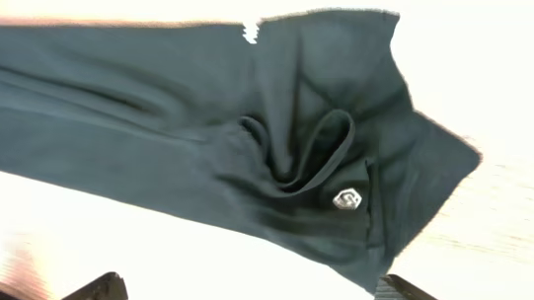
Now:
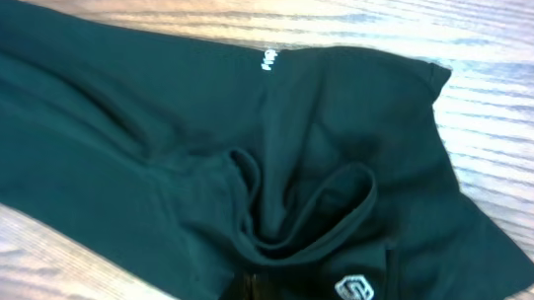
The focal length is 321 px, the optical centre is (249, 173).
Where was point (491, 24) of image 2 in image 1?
out of view
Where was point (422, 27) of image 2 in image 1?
out of view
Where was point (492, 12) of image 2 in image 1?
out of view
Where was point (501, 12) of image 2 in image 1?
out of view
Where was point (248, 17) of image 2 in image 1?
out of view
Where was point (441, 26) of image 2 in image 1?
out of view
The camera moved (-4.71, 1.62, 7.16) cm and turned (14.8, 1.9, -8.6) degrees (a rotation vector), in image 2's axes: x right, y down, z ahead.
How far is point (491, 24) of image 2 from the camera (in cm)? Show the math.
Match in image 1: out of view, so can't triangulate
Estimated depth ≈ 20.1 cm
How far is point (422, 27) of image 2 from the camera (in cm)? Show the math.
Match in image 1: out of view, so can't triangulate
Estimated depth ≈ 21.1 cm
